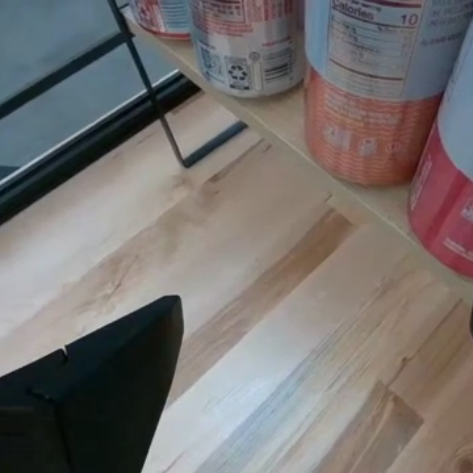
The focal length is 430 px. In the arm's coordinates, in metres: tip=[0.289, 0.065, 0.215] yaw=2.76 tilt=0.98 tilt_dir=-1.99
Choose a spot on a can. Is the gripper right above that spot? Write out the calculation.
Can: pixel (382, 45)
Where the gripper would land: (288, 455)
Gap right in the image ≈ 0.018 m
Gap up in the image ≈ 0.077 m
Image right, in the arm's axes = (cos(yaw), sin(yaw)) = (cos(2.76), sin(2.76)) = (-0.928, 0.372)
Image up, in the arm's axes = (-sin(yaw), cos(yaw)) = (-0.372, -0.928)
Move = gap right × image right + gap up × image up = 0.018 × (-0.928, 0.372) + 0.077 × (-0.372, -0.928) = (-0.045, -0.065) m
New position = tip + move = (0.289, 0.065) + (-0.045, -0.065) = (0.244, 0.000) m
Distance to move = √((-0.045)² + (-0.065)²) = 0.079 m
Lined up (within 0.02 m)? 0.079 ≥ 0.02, so no
